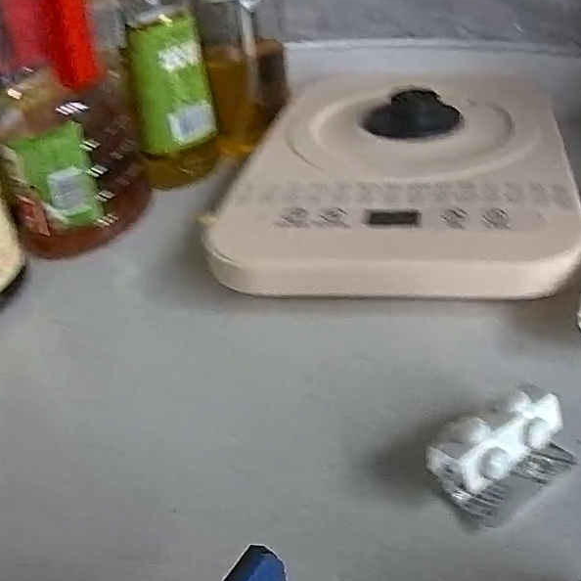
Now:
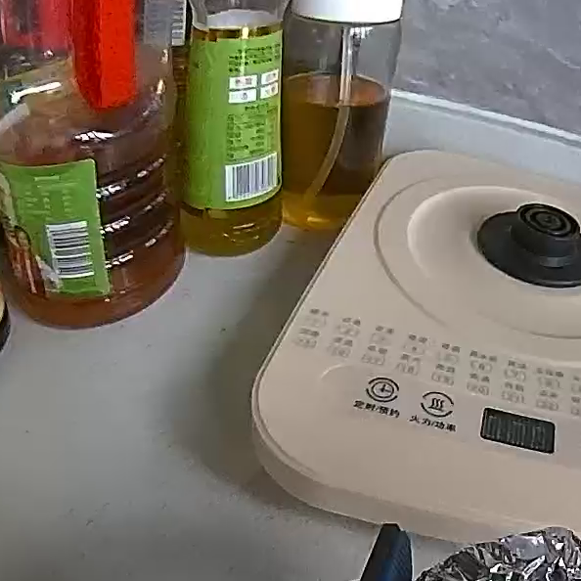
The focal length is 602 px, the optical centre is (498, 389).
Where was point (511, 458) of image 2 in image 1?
[389, 233]
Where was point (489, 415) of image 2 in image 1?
[371, 214]
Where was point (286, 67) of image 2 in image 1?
[202, 41]
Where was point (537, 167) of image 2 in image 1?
[412, 71]
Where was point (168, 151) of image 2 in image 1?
[127, 116]
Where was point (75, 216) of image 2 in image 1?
[69, 165]
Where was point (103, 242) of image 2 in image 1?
[92, 181]
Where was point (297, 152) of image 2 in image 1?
[223, 101]
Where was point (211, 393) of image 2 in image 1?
[184, 263]
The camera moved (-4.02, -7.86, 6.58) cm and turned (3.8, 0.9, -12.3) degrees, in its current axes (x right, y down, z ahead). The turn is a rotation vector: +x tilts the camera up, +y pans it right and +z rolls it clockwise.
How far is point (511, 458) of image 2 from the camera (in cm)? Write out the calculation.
Same point in image 1: (389, 233)
Lens distortion: small
Corrected for the turn = (389, 233) rotated by (-3.8, -0.9, 12.3) degrees = (412, 254)
Shift in y = 254 − 458 = -204 px
Pixels from centre = 254 − 389 = -135 px
Depth = (focal length × move down − pixels from centre × move ahead) ÷ shift = (602 × (-7.86) − (-135) × 6.58) ÷ (-204) = (-4731.72 − (-888.3)) ÷ (-204) = -3843.42 ÷ (-204) = 18.8 cm
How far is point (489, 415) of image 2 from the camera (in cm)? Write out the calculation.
Same point in image 1: (371, 214)
Lens distortion: too large to triangulate
Estimated depth ≈ 19.0 cm
